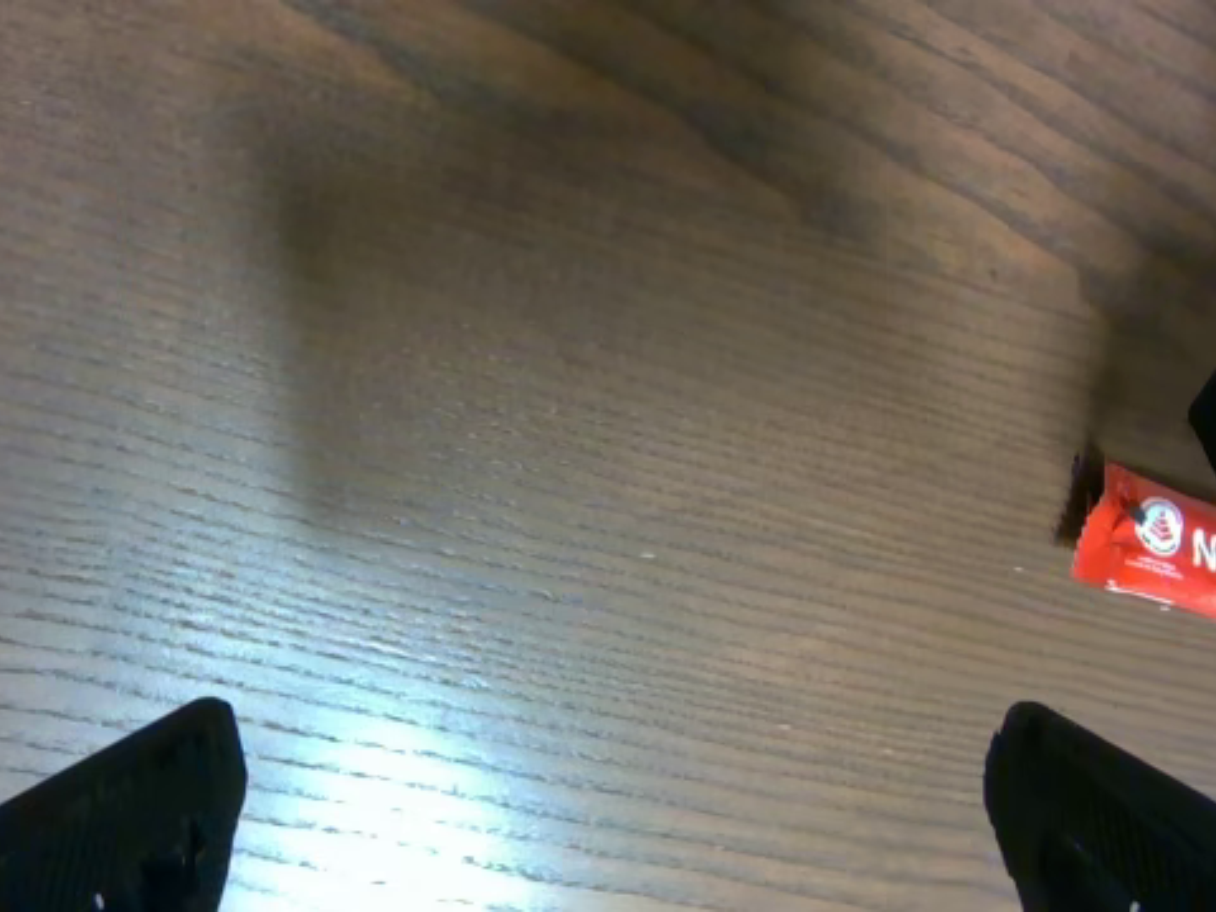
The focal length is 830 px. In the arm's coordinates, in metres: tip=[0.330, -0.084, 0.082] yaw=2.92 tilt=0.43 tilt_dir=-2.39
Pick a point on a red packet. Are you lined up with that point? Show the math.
Red packet: at (1164, 553)
Going straight down, the gripper lands at: (502, 562)
Gap right in the picture ≈ 0.175 m
Gap up in the picture ≈ -0.005 m
Picture right, in the arm's axes = (cos(yaw), sin(yaw)) = (cos(2.92), sin(2.92)) = (-0.976, 0.220)
Picture up, in the arm's axes = (-sin(yaw), cos(yaw)) = (-0.220, -0.976)
Move = gap right * picture right + gap up * picture up = 0.175 * (-0.976, 0.220) + (-0.005) * (-0.220, -0.976) = (-0.170, 0.043) m
Goal = tip + move = (0.330, -0.084) + (-0.170, 0.043) = (0.160, -0.041) m
Distance to move = sqrt((-0.170)^2 + 0.043^2) = 0.175 m
Lined up (within 0.02 m)? 0.175 >= 0.02, so no
